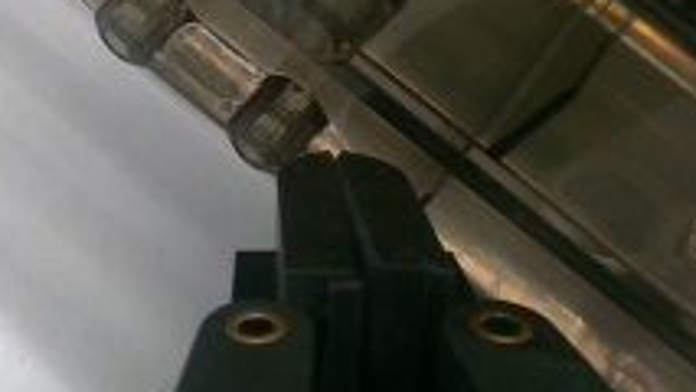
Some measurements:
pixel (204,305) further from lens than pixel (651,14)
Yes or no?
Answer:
yes
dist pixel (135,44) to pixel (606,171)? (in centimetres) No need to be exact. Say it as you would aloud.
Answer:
six centimetres
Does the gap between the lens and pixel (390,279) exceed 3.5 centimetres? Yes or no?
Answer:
yes
